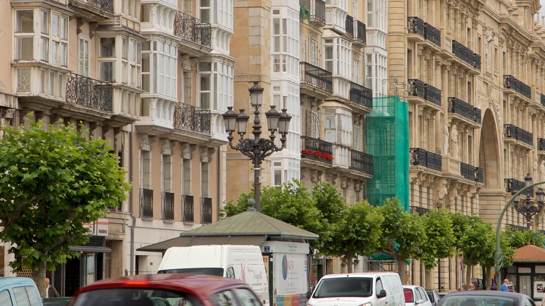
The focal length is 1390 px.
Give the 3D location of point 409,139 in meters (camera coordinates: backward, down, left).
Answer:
(-74.56, -0.72, -7.33)

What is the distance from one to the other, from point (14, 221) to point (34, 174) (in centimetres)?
168

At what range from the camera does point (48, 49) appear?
41501 mm

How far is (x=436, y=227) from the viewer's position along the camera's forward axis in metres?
64.7

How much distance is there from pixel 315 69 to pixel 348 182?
8140mm

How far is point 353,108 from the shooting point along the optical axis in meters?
68.5

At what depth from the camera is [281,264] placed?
35.8 m

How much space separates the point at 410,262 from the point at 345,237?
19749 mm

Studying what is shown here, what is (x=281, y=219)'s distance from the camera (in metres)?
49.8

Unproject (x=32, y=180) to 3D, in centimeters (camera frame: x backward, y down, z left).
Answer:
(-3296, 65, 567)

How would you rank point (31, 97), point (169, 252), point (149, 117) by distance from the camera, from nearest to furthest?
point (169, 252), point (31, 97), point (149, 117)

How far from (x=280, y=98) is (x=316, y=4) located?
23.3 ft

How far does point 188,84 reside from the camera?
51953mm

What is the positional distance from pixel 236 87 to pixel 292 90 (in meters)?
2.58

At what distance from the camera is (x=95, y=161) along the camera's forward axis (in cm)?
3369

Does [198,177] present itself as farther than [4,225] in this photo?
Yes

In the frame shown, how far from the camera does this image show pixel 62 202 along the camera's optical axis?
33.2 m

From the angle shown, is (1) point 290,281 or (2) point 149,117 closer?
(1) point 290,281

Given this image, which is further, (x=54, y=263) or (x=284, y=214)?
(x=284, y=214)

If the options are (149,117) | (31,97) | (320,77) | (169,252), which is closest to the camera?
(169,252)

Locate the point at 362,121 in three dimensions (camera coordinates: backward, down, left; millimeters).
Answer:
(-70940, -1608, -4604)

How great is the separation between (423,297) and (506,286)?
10.5 metres

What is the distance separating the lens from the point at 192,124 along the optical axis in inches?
2012
